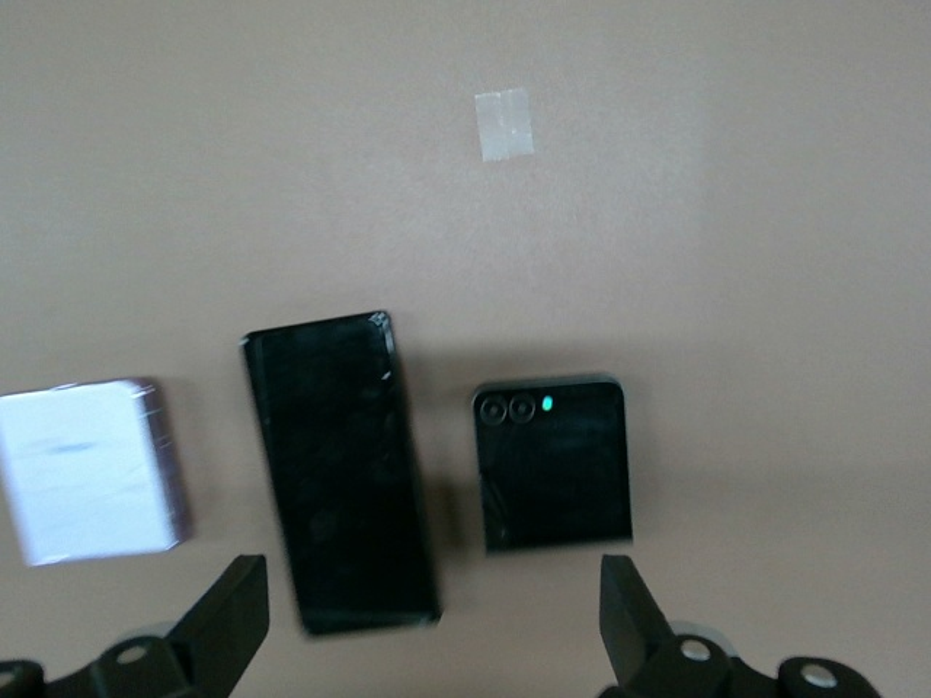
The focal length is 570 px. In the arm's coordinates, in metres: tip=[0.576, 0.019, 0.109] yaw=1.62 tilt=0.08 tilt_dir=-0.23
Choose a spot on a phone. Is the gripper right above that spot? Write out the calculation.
Phone: at (325, 377)
Spot straight below the gripper: (454, 442)
Error right in the image ~ -0.059 m
Error up in the image ~ 0.036 m
Image right, in the arm's axes = (cos(yaw), sin(yaw)) = (cos(1.62), sin(1.62)) = (-0.049, 0.999)
Image up, in the arm's axes = (-sin(yaw), cos(yaw)) = (-0.999, -0.049)
Move = error right * image right + error up * image up = -0.059 * (-0.049, 0.999) + 0.036 * (-0.999, -0.049) = (-0.033, -0.061) m
New position = tip + move = (0.576, 0.019) + (-0.033, -0.061) = (0.543, -0.042) m
Distance to move = sqrt((-0.033)**2 + (-0.061)**2) = 0.069 m
Lined up (within 0.02 m)? 0.069 >= 0.02, so no
